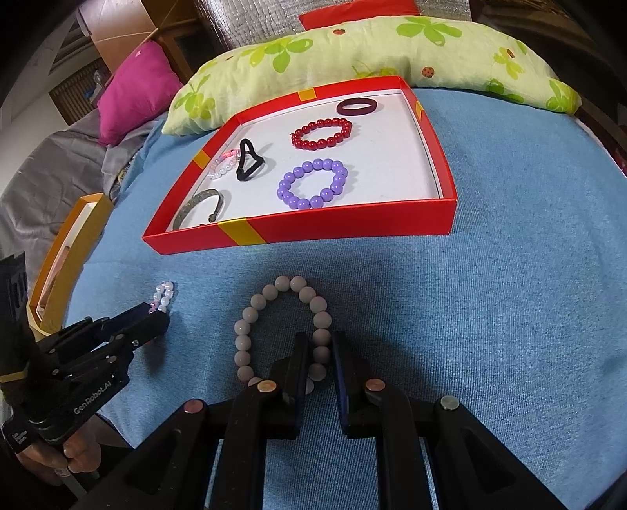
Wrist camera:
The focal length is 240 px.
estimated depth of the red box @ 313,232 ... 150mm.
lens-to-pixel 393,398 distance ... 70mm.
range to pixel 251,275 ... 160mm.
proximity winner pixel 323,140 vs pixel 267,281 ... Pixel 267,281.
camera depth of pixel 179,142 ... 446mm.
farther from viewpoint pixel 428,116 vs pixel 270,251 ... Pixel 428,116.
